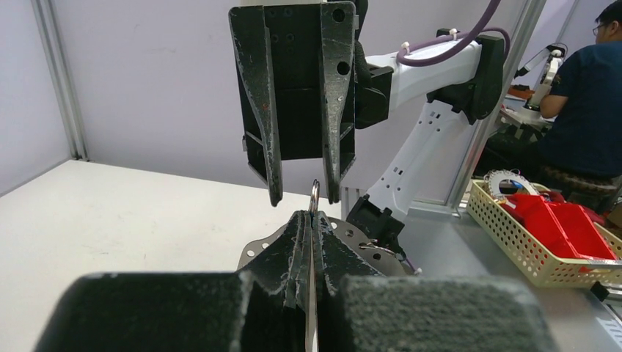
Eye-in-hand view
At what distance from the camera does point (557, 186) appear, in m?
approximately 1.48 m
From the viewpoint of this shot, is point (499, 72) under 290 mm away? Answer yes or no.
no
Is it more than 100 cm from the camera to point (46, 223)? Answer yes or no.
no
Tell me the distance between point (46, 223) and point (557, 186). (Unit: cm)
approximately 187 cm
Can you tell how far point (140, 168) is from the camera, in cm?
approximately 87 cm
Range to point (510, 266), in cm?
approximately 64 cm
